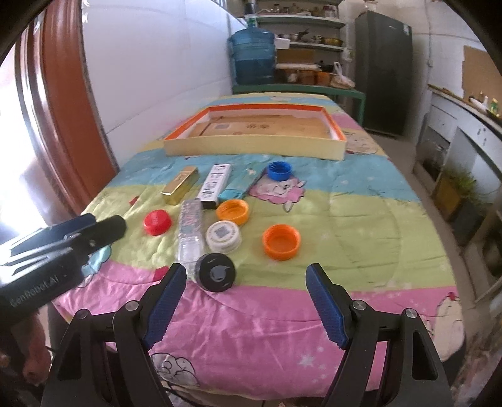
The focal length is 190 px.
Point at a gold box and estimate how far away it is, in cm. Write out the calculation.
Location: (180, 185)
Edges: (174, 178), (188, 192)
Size in pixels = √((188 - 174)² + (192 - 178)²) = 20 px
Actual size ≈ 2.5 cm
Distance from the camera = focal length · actual size / size in pixels = 190 · 2.5 / 20 = 23.8 cm
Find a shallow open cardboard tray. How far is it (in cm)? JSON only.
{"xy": [254, 147], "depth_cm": 27.6}
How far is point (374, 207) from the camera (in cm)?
18.8
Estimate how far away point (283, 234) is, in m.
0.17
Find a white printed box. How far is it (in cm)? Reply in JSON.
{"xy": [216, 182], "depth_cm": 22.5}
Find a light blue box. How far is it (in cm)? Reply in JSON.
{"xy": [240, 187], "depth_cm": 21.5}
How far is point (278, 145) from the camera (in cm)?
26.6
